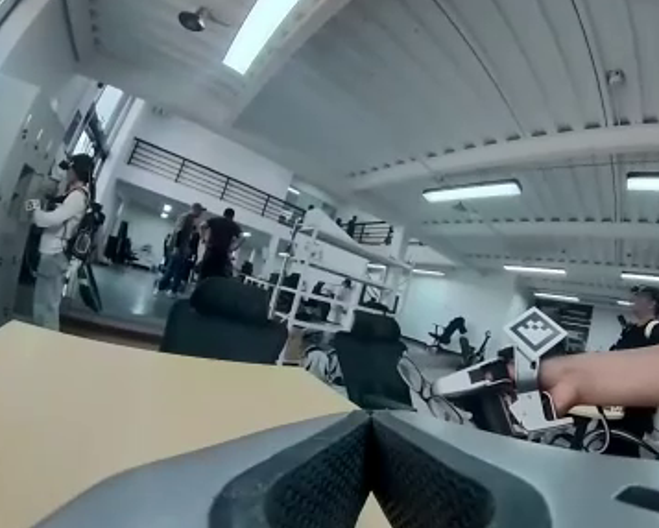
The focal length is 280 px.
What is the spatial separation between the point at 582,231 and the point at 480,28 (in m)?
3.092

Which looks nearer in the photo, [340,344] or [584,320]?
[340,344]

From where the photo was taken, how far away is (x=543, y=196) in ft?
9.031

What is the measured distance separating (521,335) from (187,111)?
3579mm

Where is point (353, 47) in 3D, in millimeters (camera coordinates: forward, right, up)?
(1807, 140, 1631)

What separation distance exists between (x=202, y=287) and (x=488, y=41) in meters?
2.181

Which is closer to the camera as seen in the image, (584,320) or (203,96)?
(203,96)

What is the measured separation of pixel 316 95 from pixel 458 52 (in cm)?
137.5

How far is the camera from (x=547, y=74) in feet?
4.493

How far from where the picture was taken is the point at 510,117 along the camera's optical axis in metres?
1.902

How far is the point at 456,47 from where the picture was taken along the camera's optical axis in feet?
4.930

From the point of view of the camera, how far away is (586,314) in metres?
3.823

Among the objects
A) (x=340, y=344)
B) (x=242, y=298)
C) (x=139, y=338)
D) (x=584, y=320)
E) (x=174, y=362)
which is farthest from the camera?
(x=584, y=320)

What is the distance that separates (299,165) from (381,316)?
2808 millimetres

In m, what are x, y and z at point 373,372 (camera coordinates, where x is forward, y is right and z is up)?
(1.420, 0.230, -0.581)

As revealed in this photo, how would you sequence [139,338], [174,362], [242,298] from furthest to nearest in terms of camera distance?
[139,338], [242,298], [174,362]

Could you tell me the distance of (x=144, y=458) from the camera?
350 millimetres

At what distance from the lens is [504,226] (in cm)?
372.3

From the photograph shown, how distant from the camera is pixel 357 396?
1.285 m

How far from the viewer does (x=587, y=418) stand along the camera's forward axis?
1261 millimetres

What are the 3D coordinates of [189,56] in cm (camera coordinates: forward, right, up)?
(223.9, -138.0, 197.6)

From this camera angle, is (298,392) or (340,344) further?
(340,344)

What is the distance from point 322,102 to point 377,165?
1194 mm
